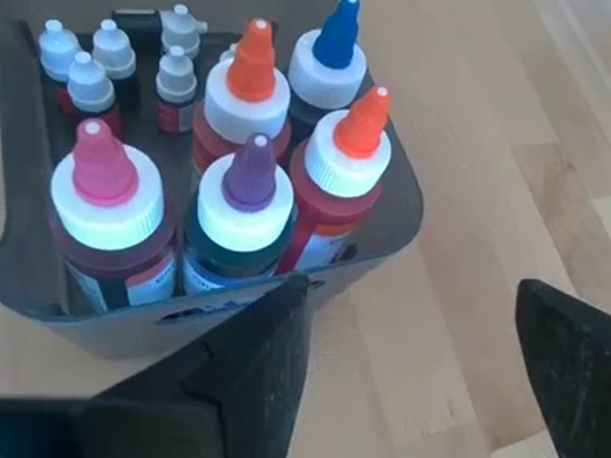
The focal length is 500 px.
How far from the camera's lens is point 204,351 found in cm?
7.6

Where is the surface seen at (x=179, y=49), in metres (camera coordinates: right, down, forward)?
(-0.060, -0.087, 0.251)

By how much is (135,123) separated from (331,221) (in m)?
0.15

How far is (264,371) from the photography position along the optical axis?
0.252 ft

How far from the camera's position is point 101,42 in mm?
246

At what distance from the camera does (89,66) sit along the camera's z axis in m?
0.24

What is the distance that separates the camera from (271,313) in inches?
3.52

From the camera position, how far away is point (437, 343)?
0.25m

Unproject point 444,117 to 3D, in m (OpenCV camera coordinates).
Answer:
(0.093, -0.075, 0.328)

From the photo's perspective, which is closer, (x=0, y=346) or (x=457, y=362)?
(x=0, y=346)

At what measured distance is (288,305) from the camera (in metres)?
0.09

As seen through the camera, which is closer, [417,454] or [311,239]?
[311,239]

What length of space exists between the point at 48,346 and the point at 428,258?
7.23 inches

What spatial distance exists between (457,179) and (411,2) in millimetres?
162

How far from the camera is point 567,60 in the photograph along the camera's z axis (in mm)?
392

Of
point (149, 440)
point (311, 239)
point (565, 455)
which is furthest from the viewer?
point (311, 239)

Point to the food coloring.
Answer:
(239, 152)
